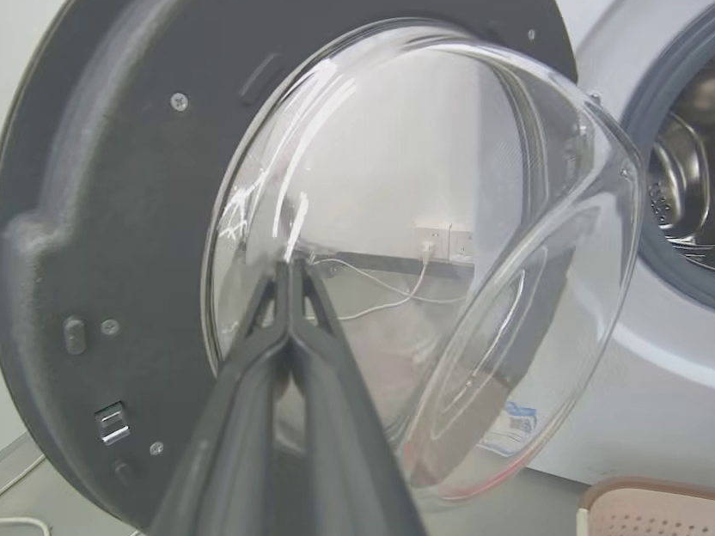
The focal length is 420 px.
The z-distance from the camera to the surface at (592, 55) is 0.415 m.
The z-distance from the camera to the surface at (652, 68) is 0.410 m.
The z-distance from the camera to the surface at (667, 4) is 0.384 m.
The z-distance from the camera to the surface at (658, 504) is 0.501 m.
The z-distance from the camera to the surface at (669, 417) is 0.539 m.
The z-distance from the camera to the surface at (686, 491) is 0.493 m.
